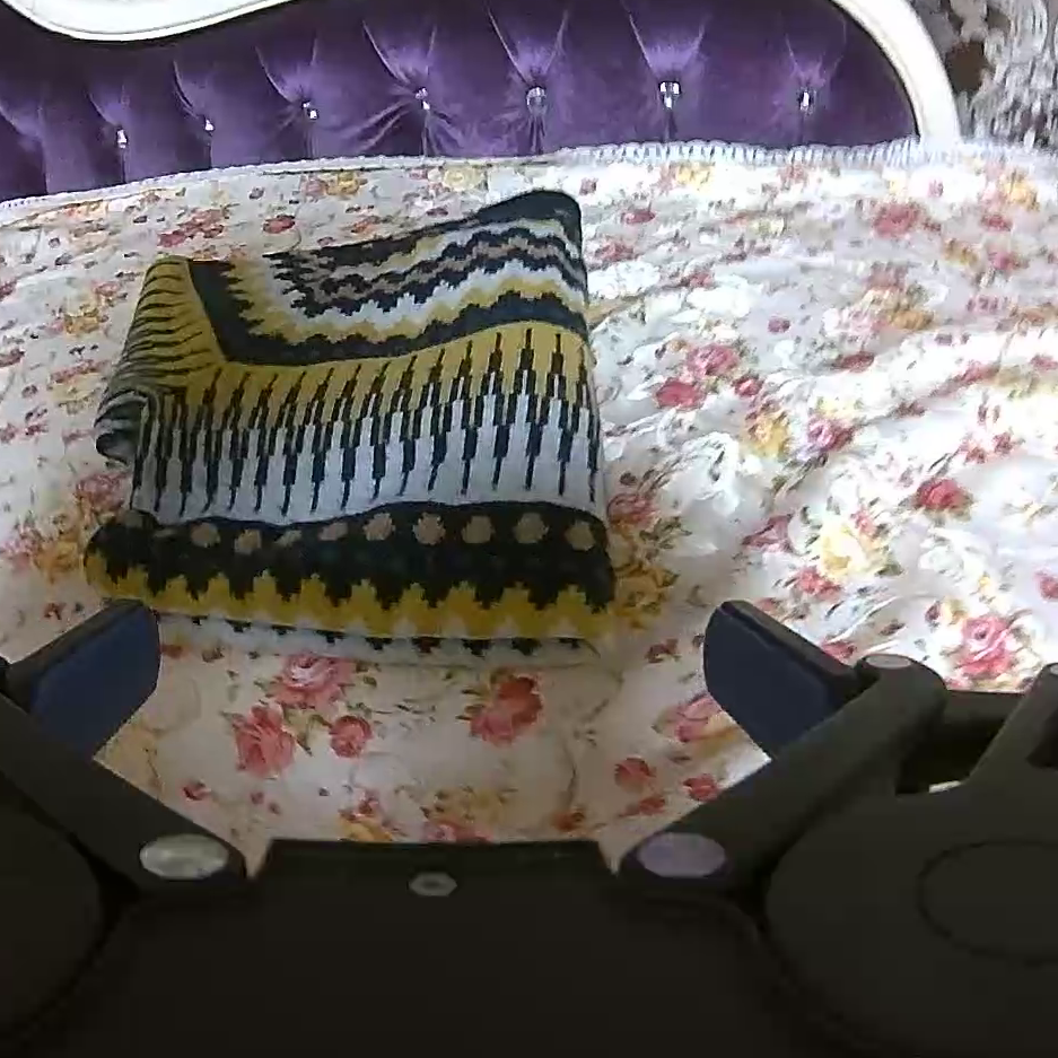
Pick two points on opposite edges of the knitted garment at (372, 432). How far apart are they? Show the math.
Physical span ≈ 19.6 cm
Endpoints: (111, 457), (596, 412)
Apparent span = sqrt((596 - 111)^2 + (457 - 412)^2) = 487 px
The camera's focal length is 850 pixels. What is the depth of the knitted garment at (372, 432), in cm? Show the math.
Distance = focal length * physical span / apparent span = 850 * 19.6 / 487 = 34.2 cm
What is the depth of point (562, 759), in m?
0.255
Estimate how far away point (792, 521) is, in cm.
31.1
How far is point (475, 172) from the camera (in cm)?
60.6
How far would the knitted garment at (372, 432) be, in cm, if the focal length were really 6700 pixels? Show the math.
Distance = focal length * physical span / apparent span = 6700 * 19.6 / 487 = 269.7 cm
